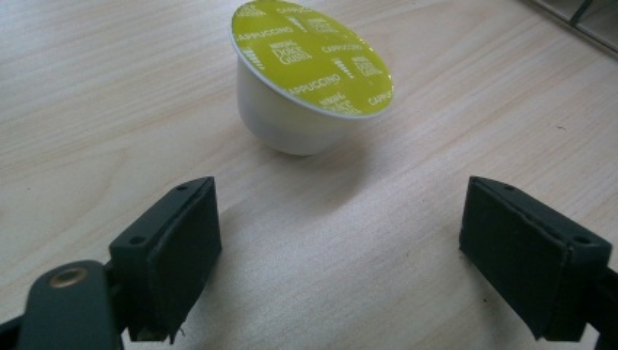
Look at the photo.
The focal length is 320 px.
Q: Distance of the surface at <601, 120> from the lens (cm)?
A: About 12.8 centimeters
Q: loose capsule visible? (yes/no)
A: Yes
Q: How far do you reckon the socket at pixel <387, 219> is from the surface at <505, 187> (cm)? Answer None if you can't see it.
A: None
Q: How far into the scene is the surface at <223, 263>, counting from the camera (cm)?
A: About 10.1 centimeters
